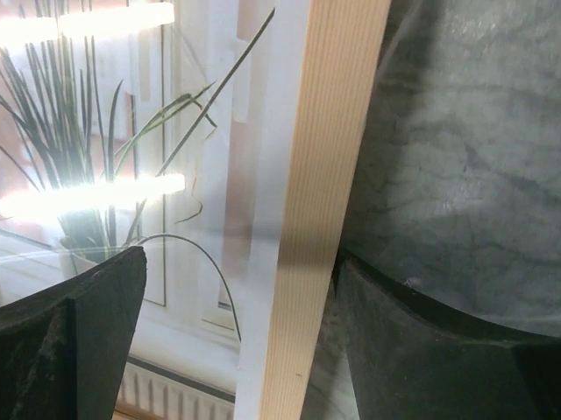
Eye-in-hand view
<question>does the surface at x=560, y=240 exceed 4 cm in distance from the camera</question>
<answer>yes</answer>
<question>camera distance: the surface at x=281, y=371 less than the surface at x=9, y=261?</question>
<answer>yes</answer>
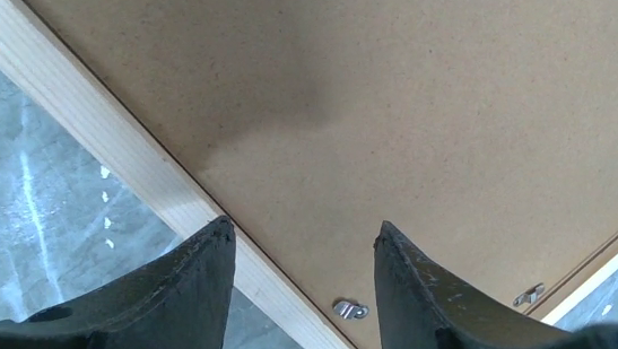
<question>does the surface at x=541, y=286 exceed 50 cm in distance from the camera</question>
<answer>no</answer>
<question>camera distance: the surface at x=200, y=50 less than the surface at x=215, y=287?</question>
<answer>no</answer>
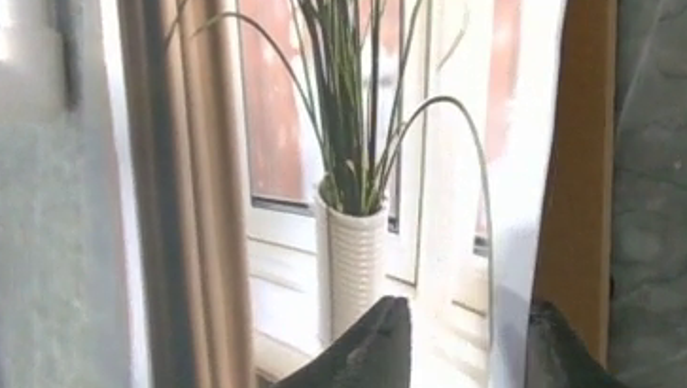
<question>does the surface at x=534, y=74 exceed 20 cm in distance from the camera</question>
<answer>no</answer>
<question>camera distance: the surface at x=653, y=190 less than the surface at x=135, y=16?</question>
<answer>yes</answer>
